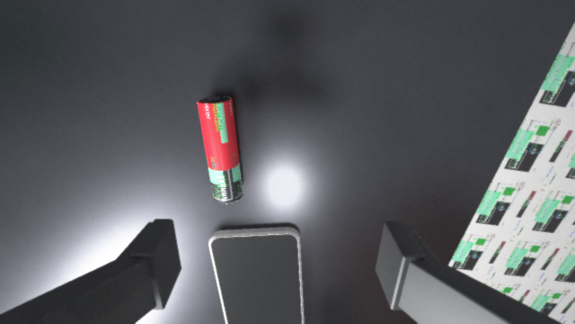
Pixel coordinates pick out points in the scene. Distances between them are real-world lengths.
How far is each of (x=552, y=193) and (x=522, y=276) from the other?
1.480 feet

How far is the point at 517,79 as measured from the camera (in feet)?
0.60

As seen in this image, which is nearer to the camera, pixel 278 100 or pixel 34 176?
pixel 278 100

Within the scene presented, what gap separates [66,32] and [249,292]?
23.0cm

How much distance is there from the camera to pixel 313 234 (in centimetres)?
23.4

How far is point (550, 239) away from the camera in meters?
1.23

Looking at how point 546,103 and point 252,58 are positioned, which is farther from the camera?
point 546,103

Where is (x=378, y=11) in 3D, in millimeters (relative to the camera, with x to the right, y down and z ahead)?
(54, -88, 167)

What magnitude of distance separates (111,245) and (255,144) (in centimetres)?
15.3

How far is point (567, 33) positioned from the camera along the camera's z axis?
6.80 inches

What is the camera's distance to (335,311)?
0.27m

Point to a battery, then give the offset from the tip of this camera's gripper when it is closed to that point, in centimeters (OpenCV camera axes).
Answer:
(221, 148), offset (-3.9, -3.7, 8.4)

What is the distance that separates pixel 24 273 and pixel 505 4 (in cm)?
41.4

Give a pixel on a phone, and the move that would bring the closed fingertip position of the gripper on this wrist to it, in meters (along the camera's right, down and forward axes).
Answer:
(259, 274), offset (-0.021, 0.068, 0.146)

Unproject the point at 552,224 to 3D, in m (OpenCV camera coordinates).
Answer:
(1.115, 0.263, 1.198)

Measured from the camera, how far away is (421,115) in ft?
0.63

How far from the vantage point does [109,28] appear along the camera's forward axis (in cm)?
17.0

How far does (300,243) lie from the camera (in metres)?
0.24
